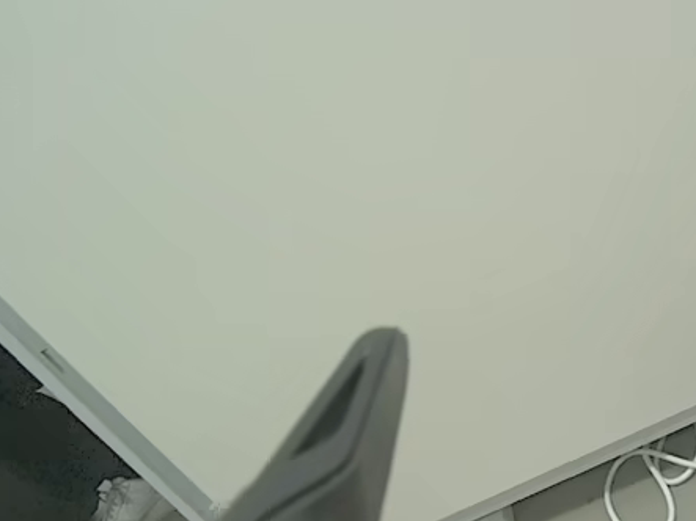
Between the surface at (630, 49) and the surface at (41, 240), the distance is 631 millimeters.
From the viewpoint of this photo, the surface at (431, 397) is 860 millimeters away.
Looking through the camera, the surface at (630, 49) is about 637 millimeters away.
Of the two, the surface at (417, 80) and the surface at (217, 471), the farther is the surface at (217, 471).
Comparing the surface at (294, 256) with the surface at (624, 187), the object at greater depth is the surface at (294, 256).
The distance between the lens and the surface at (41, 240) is 907 millimeters.
